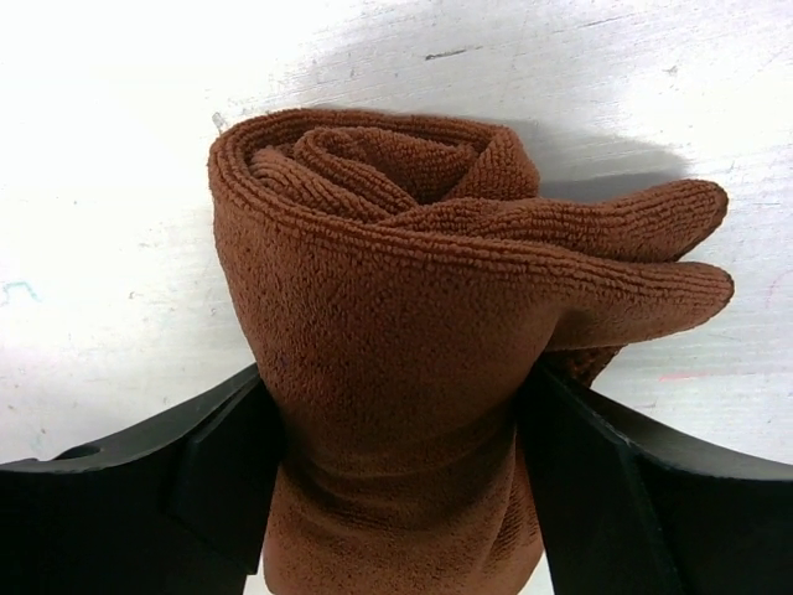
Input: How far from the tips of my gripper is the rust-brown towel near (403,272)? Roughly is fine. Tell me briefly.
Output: 6 cm.
